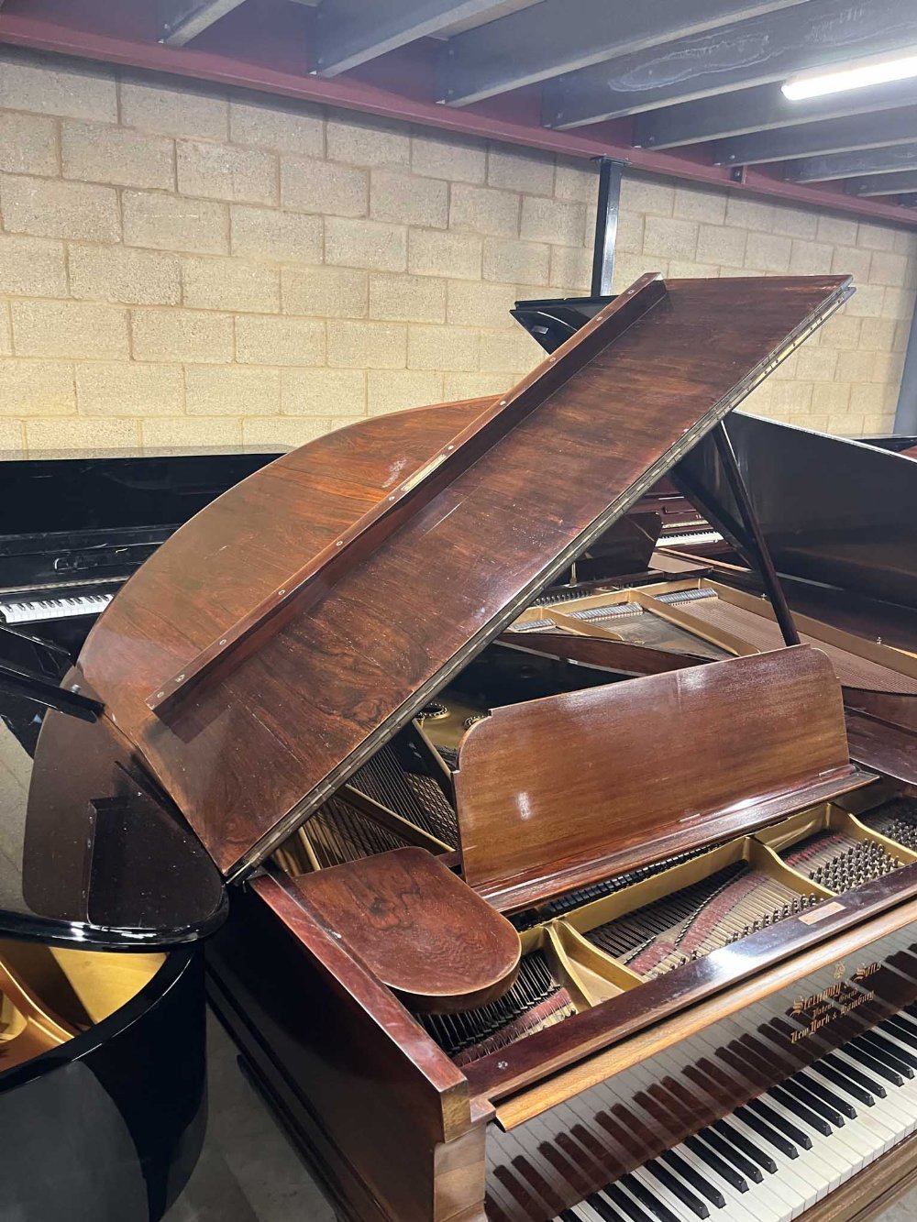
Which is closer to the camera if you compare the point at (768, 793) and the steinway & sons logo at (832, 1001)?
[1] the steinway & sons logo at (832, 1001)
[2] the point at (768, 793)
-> [1] the steinway & sons logo at (832, 1001)
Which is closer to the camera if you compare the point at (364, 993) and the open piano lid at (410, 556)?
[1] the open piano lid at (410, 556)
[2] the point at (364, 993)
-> [2] the point at (364, 993)
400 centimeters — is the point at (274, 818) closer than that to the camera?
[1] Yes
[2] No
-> [1] Yes
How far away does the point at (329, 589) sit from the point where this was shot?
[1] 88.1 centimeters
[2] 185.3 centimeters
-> [2] 185.3 centimeters
